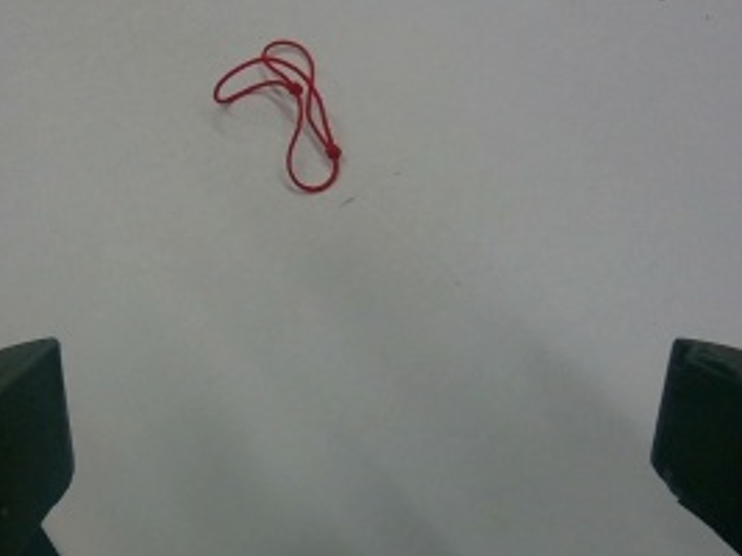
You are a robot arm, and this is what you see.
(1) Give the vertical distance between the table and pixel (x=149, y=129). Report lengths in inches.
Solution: It's 0.0 inches up.
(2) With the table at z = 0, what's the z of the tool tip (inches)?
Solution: The tips are 1.8 inches up.
